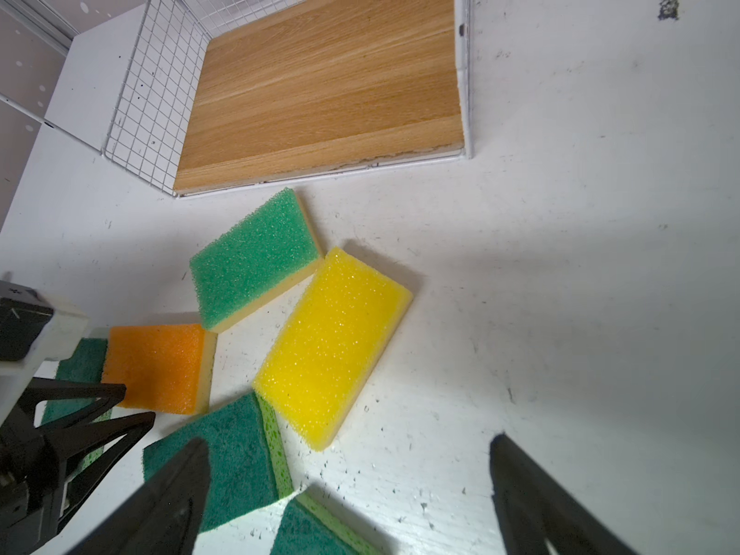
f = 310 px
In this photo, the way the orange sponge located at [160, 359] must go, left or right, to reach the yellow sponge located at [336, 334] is right.
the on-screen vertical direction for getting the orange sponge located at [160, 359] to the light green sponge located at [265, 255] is up
